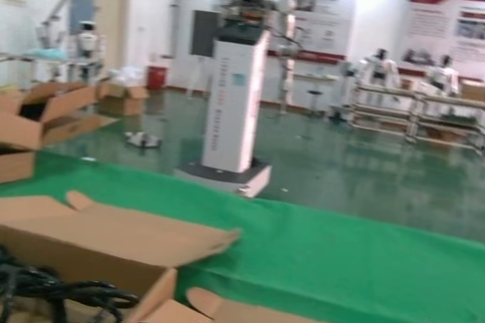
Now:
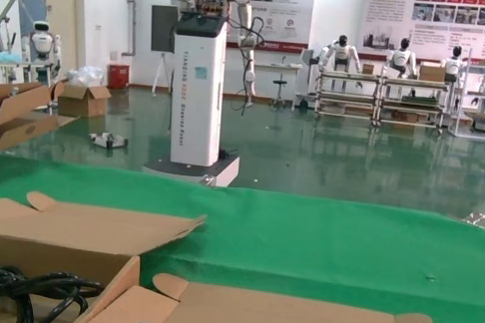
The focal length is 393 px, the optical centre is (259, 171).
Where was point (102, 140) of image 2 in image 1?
[136, 139]
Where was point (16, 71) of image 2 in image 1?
[61, 67]
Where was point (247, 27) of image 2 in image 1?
[288, 36]
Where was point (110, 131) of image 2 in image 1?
[145, 130]
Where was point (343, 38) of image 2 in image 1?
[382, 51]
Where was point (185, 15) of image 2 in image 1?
[227, 22]
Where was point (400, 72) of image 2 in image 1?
[439, 89]
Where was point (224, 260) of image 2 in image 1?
[258, 278]
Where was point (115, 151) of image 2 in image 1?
[148, 150]
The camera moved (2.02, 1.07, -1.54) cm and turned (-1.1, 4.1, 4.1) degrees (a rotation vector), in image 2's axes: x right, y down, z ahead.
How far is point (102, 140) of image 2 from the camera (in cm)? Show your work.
Match in image 1: (136, 139)
Lens distortion: small
Corrected for the turn = (136, 139) rotated by (1.1, -4.1, -4.1) degrees = (102, 141)
Shift in y = 141 - 140 = 1 px, too small to triangulate
Depth ~ 399.4 cm
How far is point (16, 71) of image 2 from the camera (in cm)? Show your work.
Match in image 1: (61, 67)
Lens distortion: small
Corrected for the turn = (61, 67) rotated by (1.1, -4.1, -4.1) degrees = (16, 71)
Shift in x = 16 - 16 = 0 px, too small to triangulate
Depth ~ 526.3 cm
